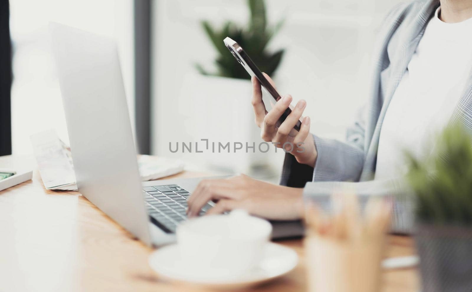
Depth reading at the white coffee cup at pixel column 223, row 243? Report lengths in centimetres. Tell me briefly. About 64.2 centimeters.
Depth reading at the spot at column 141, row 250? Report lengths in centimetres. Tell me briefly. About 76.0 centimeters.
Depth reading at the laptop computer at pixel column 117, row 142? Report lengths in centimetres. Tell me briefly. About 75.4 centimeters.
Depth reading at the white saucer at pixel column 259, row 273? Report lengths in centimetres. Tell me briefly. About 66.8 centimeters.
